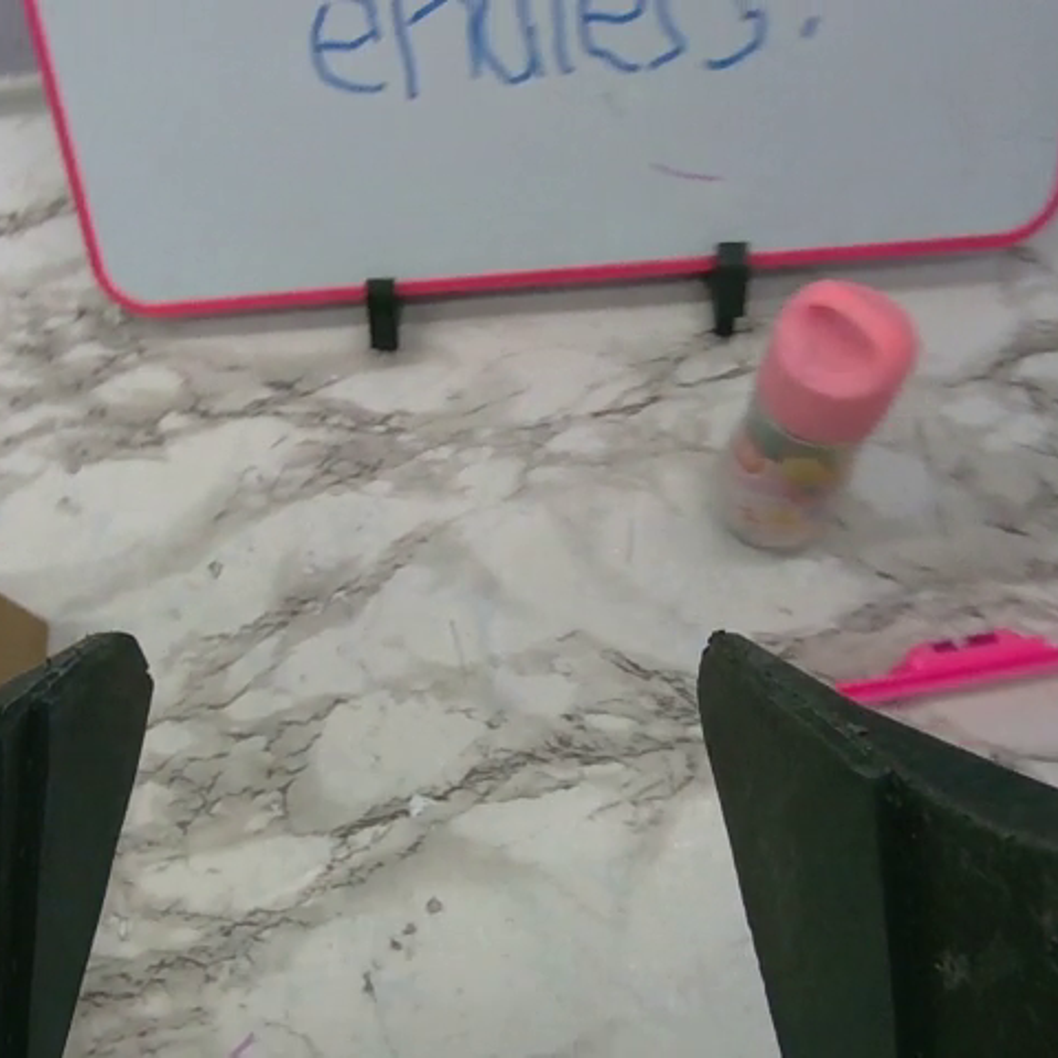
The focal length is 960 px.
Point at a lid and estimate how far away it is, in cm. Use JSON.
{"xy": [840, 358], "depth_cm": 27.7}
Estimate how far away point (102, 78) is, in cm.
39.7
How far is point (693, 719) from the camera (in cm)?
36.6
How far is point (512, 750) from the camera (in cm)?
36.9
